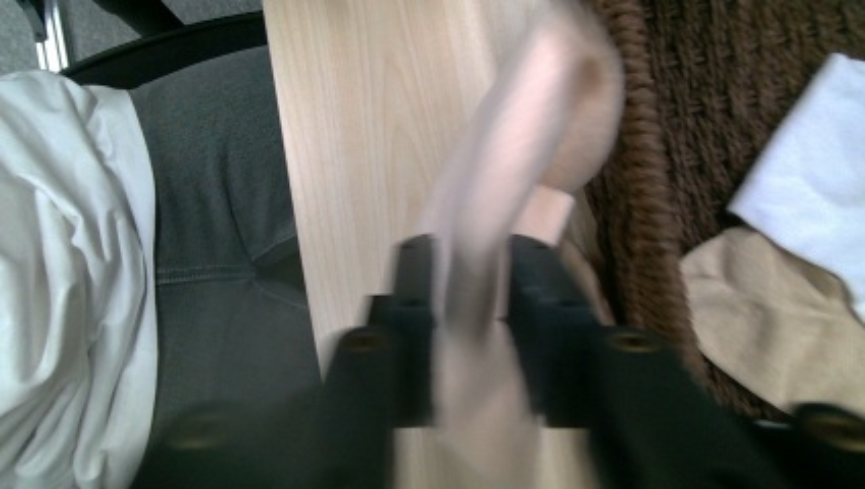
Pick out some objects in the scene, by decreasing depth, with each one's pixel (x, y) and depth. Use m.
white cloth: [78, 333]; 0.293 m
brown woven basket: [708, 82]; 0.215 m
beige cloth: [780, 324]; 0.198 m
white cloth: [804, 192]; 0.195 m

